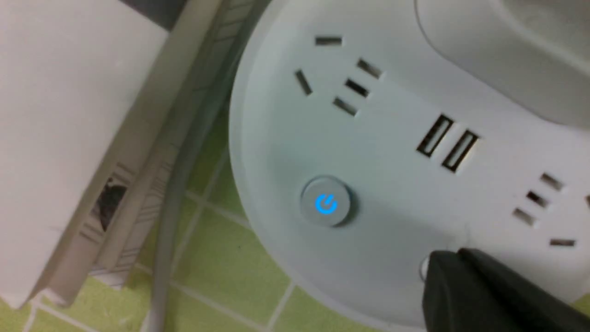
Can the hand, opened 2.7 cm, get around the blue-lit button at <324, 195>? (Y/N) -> Y
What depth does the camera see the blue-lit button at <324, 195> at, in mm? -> About 127 mm
